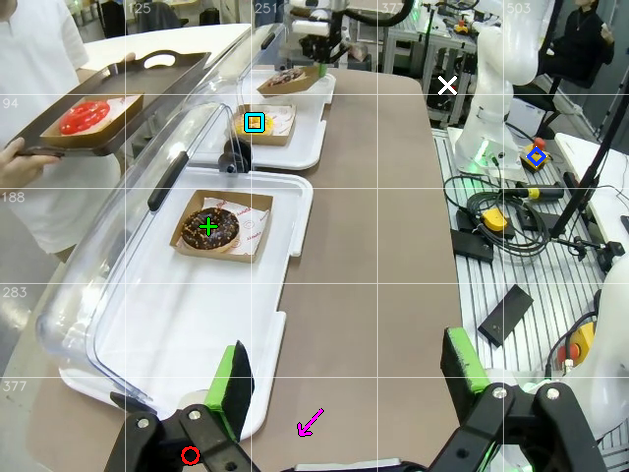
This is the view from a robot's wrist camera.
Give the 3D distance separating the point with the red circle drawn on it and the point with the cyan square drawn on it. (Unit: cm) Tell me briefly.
Somewhere around 75.1cm.

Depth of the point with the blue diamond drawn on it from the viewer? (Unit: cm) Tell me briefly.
Roughly 93.8cm.

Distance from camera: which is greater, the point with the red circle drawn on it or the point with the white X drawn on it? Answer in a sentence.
The point with the white X drawn on it is the more distant one.

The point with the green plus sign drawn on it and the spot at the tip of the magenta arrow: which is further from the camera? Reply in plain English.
Looks like the point with the green plus sign drawn on it.

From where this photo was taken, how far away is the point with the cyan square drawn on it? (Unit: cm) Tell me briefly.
Looks like 75.8cm.

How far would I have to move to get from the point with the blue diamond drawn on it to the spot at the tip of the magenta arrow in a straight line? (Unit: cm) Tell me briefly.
Somewhere around 102.5cm.

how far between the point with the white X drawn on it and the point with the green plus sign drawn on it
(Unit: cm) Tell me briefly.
Best guess: 260.4cm.

